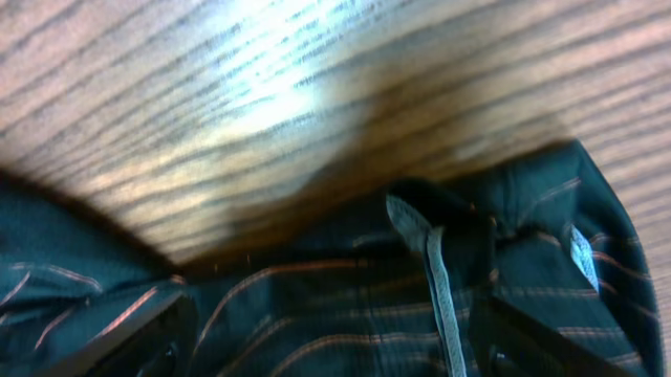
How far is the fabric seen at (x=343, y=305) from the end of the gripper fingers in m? Approx. 0.012 metres.
